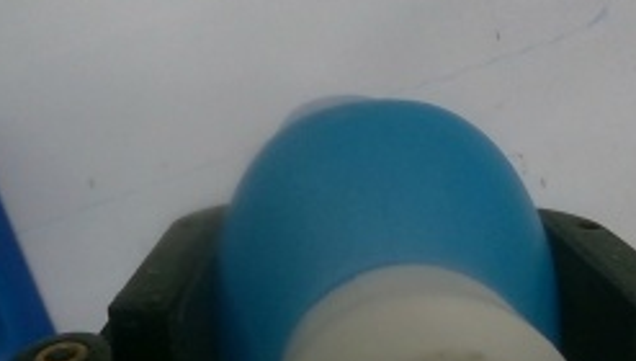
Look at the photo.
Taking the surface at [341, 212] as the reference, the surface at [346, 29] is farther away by 0.23 meters.
